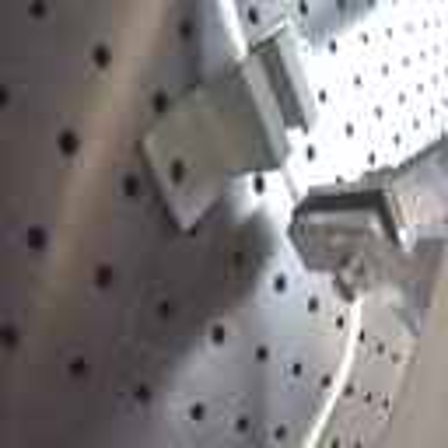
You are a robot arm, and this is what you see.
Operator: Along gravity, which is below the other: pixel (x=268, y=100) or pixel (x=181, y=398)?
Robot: pixel (x=181, y=398)
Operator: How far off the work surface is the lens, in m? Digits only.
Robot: 0.116
